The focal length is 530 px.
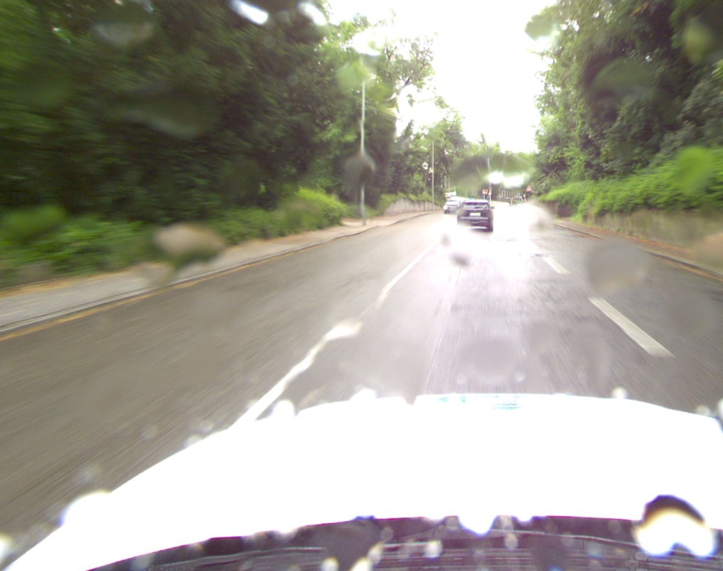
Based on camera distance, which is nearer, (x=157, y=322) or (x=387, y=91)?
(x=157, y=322)

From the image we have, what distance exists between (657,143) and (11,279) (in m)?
19.9

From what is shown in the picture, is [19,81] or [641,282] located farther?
[19,81]

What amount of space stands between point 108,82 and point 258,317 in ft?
22.5

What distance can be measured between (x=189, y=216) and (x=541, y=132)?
37753 millimetres

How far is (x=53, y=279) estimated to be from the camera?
11832 mm

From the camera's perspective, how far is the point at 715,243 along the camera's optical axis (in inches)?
480

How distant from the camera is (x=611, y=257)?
43.9 ft

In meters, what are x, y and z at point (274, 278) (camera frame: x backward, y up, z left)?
(-12.24, 0.22, 1.75)

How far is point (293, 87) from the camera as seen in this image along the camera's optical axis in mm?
21246

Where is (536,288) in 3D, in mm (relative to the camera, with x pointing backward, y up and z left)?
(-8945, -82, -3074)

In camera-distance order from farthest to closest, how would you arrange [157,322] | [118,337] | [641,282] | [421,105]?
[421,105] > [641,282] > [157,322] > [118,337]

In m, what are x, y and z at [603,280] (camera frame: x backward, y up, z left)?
(-9.58, 0.05, -4.66)

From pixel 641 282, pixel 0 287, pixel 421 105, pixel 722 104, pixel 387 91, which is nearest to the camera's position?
pixel 641 282

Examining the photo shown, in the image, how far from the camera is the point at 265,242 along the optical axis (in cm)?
2051

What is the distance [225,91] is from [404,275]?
9.78 m

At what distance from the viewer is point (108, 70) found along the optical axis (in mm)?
11793

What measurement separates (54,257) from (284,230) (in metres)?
11.7

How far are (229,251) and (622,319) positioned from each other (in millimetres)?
13447

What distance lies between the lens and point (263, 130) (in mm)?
18102

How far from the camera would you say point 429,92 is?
59.0 meters

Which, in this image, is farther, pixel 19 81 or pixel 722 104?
pixel 722 104

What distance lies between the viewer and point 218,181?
1670cm
